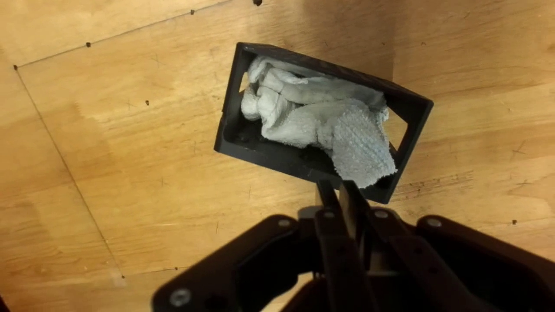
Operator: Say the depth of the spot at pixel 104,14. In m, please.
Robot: roughly 0.343 m
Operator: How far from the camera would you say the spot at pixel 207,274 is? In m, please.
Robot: roughly 0.092 m
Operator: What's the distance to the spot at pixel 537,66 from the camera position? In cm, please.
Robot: roughly 30.9 cm
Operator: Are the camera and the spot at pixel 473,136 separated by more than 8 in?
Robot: yes
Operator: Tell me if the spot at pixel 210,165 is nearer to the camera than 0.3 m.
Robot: no
